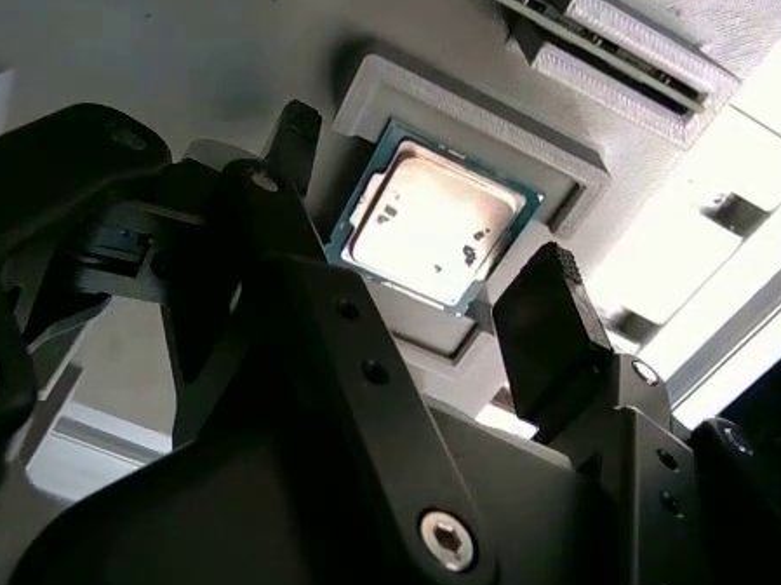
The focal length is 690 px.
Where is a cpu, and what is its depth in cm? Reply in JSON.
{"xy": [430, 215], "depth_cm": 15.1}
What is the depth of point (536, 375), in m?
0.135
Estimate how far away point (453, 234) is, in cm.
15.3
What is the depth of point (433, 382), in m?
0.193
